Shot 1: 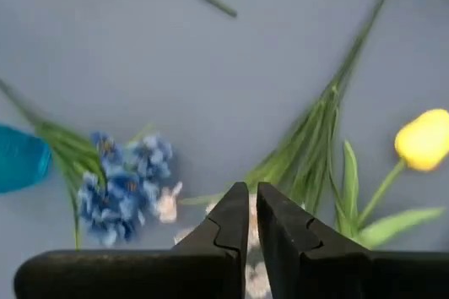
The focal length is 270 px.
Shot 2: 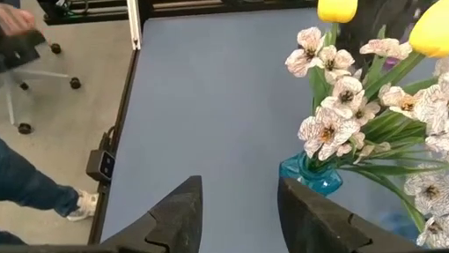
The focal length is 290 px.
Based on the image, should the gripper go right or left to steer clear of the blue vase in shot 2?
Left.

